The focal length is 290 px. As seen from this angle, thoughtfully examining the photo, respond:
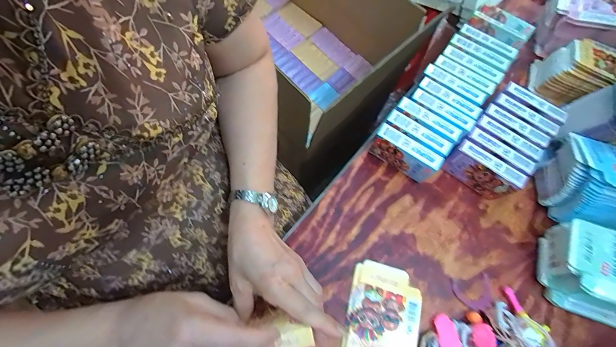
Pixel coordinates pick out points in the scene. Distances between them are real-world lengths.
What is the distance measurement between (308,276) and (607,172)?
1.295 feet

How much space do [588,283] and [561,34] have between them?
0.402m

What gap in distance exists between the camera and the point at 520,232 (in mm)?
424

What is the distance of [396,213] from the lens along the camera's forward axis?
433 mm

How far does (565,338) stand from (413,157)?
31.1 cm

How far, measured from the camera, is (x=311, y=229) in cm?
42.0

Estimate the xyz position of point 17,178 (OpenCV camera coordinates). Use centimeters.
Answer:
(-15.3, 0.2, 15.5)

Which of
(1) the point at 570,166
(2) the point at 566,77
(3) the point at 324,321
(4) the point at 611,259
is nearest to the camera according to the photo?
(3) the point at 324,321

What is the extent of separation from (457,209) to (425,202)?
0.155 ft

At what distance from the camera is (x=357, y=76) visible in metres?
0.795

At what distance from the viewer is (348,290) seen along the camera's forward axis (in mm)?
394

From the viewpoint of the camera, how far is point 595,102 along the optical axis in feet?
1.375

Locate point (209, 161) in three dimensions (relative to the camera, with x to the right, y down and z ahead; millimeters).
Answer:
(-114, -14, 342)

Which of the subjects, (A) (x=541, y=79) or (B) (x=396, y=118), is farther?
(A) (x=541, y=79)

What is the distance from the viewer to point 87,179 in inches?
7.12

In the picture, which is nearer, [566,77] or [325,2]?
[566,77]

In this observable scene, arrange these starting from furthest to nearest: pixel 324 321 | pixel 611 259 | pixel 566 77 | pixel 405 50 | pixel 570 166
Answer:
pixel 405 50, pixel 566 77, pixel 570 166, pixel 611 259, pixel 324 321

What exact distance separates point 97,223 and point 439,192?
419mm

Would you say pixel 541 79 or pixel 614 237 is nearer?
pixel 614 237

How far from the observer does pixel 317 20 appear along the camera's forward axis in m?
0.845

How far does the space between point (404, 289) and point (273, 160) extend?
24.4 cm

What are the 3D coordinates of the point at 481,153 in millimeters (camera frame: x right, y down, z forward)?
(232, -27, 395)

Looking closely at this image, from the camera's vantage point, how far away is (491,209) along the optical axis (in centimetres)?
43.7
